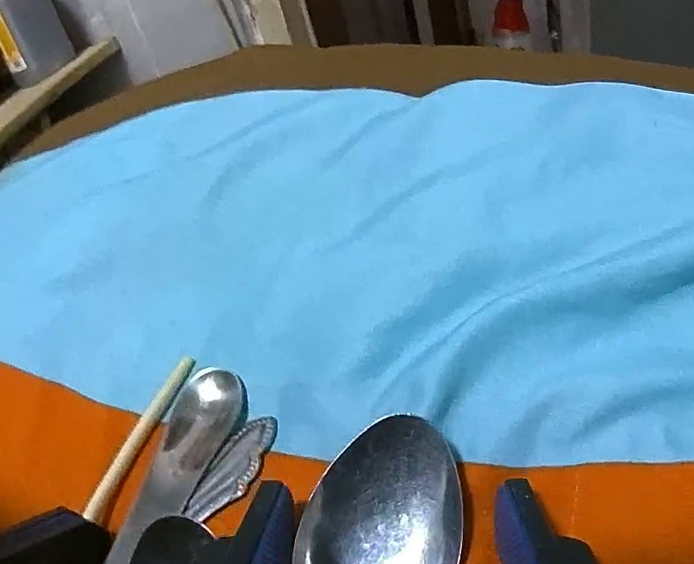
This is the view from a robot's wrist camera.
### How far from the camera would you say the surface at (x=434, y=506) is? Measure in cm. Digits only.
10.7

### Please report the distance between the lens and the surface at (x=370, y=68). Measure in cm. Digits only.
24.7

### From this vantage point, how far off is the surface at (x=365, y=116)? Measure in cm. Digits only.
20.3

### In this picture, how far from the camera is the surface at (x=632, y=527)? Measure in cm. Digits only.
9.8

